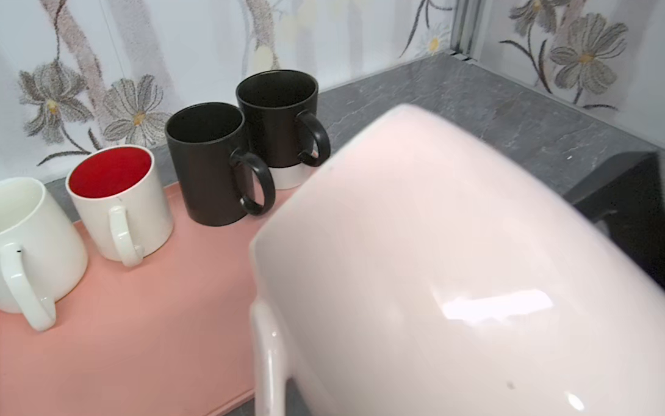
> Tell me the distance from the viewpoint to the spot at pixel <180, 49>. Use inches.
About 21.9 in
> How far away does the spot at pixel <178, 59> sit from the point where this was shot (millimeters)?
About 562 mm
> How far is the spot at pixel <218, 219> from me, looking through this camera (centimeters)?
About 42.2 cm
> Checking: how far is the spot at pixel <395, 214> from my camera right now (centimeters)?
About 7.5 cm
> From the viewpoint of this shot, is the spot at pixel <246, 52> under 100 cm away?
Yes
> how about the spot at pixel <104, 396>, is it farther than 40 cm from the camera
No
